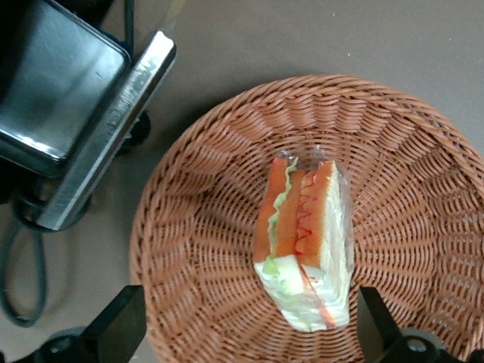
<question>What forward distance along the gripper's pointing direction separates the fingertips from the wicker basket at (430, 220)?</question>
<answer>5.9 inches</answer>
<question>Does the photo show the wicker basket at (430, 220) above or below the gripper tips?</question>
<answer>above</answer>
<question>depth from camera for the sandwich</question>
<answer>7.8 inches</answer>
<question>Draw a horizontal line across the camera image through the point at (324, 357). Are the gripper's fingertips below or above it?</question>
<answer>above</answer>
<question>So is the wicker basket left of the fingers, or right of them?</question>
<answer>right</answer>
